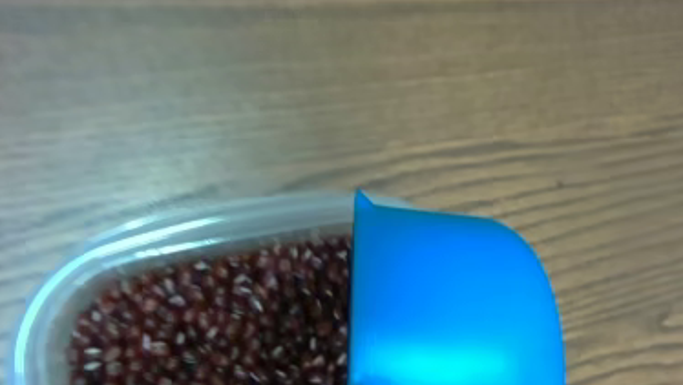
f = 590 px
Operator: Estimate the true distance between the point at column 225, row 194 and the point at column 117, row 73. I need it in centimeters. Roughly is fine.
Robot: I get 7 cm.
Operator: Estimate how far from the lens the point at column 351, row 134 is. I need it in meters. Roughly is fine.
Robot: Maybe 0.30 m.
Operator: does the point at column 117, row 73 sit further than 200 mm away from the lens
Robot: yes
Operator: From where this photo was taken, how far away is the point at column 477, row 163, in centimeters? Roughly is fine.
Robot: 32 cm.
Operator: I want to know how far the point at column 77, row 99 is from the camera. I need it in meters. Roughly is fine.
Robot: Approximately 0.27 m.
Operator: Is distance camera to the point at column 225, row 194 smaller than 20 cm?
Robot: no
